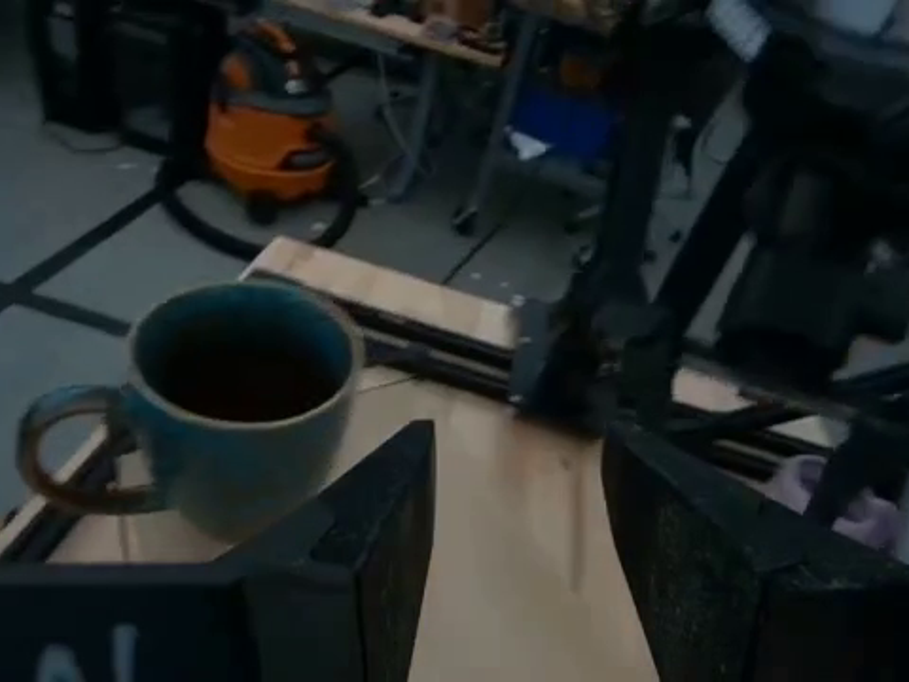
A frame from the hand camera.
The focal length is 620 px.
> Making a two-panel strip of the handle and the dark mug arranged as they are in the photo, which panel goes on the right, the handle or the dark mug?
The dark mug
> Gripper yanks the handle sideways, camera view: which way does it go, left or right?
Right
